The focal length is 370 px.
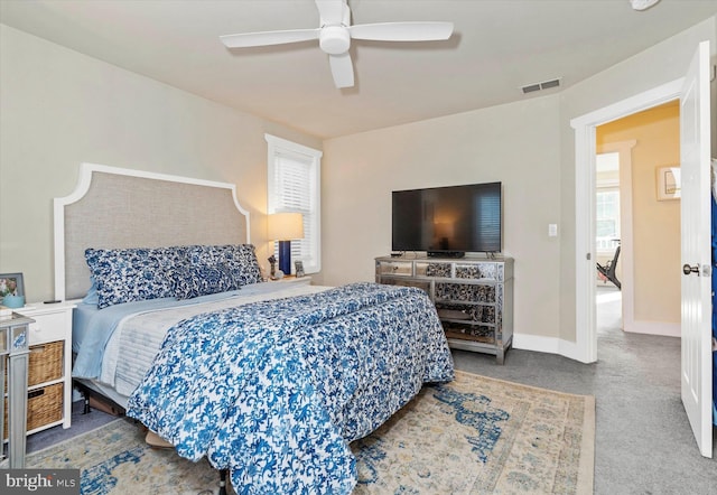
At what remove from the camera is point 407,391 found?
2281 millimetres

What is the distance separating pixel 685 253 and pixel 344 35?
98.6 inches

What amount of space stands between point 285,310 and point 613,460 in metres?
1.86

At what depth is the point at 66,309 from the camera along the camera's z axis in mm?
2264

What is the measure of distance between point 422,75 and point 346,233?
92.2 inches

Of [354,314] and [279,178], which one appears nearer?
[354,314]

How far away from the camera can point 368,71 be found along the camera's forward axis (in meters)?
3.07

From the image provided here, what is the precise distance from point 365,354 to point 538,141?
304cm

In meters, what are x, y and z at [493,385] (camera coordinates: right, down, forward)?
(1.05, 1.07, 2.83)

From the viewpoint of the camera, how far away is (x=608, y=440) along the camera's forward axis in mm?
2066

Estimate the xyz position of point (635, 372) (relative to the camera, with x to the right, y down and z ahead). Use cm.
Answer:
(235, 106, 310)

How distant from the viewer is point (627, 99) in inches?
116

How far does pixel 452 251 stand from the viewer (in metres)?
3.91

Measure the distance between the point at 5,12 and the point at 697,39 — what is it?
14.6 ft

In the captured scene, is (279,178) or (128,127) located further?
(279,178)

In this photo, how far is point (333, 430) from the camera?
147 centimetres

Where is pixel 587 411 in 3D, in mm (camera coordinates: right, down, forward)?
(1501, 1075, 2396)

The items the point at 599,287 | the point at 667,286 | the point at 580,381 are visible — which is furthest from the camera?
the point at 599,287

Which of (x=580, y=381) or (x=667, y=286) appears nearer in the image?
(x=580, y=381)

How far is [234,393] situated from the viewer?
1.44 m

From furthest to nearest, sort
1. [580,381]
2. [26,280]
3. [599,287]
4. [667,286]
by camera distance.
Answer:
[599,287]
[667,286]
[580,381]
[26,280]

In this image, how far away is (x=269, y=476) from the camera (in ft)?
4.47

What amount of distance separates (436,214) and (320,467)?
3.04m
